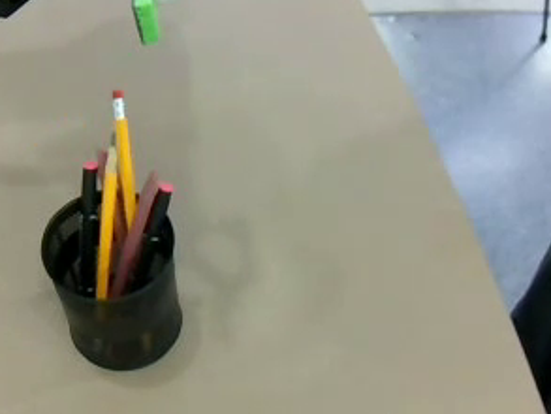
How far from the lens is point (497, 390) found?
46.5cm

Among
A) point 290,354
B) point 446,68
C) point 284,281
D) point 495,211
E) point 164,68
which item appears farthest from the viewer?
point 446,68

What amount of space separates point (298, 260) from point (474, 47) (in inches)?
74.88

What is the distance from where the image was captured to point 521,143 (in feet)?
6.424

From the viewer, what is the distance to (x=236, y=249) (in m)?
0.525

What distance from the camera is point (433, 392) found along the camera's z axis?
1.514 feet

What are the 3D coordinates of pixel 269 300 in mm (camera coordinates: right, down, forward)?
(-4, 68, 499)

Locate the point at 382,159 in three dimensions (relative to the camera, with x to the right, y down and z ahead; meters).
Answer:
(0.094, -0.042, 0.594)

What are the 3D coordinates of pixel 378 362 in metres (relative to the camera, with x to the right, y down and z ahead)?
(0.075, 0.109, 0.474)

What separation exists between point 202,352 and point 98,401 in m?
0.080

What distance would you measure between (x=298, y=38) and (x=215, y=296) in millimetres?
314

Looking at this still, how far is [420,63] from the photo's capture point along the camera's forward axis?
2129 millimetres

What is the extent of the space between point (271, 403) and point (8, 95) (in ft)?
1.279

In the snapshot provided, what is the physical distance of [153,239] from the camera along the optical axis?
1.395 feet

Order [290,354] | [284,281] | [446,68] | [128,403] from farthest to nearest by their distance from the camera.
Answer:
[446,68], [284,281], [290,354], [128,403]

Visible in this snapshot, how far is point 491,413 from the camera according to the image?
454mm

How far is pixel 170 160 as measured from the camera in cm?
57.6

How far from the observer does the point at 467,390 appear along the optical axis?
464 mm

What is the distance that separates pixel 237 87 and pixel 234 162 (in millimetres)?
96

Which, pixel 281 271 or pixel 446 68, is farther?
pixel 446 68

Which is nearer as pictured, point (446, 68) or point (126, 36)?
point (126, 36)

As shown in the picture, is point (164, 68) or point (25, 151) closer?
point (25, 151)

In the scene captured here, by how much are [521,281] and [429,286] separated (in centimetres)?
125.7
